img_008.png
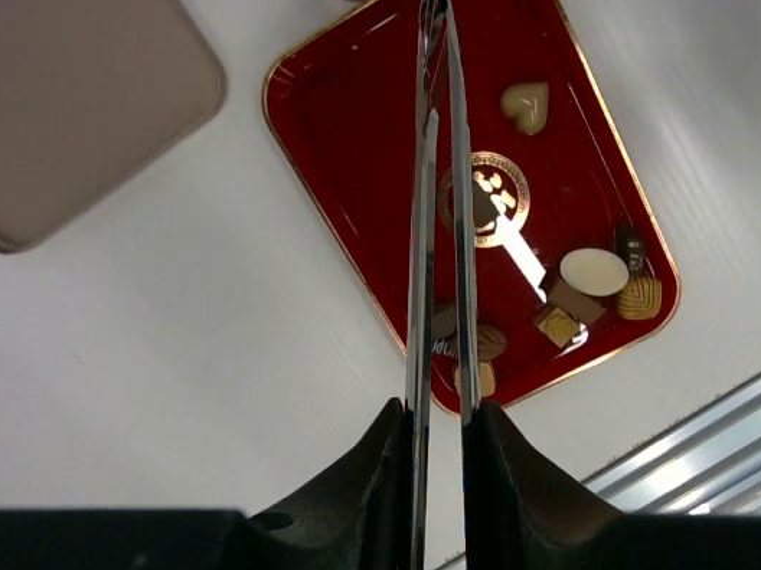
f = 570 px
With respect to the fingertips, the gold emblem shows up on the right side of the frame.
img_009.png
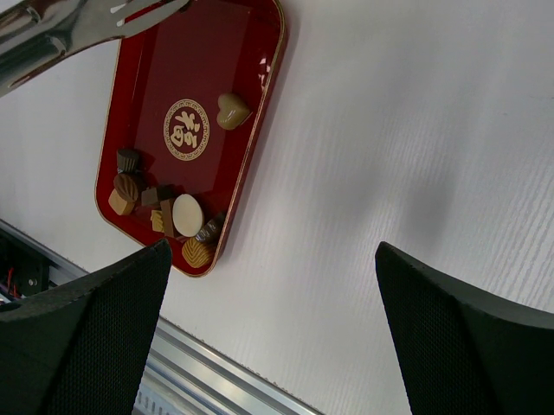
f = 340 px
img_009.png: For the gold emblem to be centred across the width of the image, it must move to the right.
